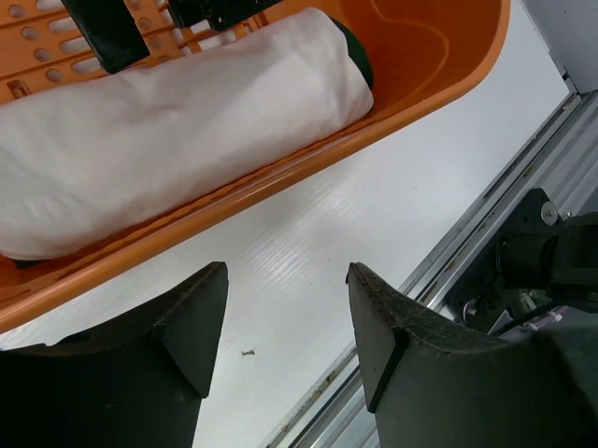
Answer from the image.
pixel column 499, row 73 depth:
448 millimetres.
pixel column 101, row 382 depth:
57 millimetres.
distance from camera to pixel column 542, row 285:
374 millimetres.
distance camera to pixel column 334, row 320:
364 millimetres.
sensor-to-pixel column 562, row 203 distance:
481 millimetres.
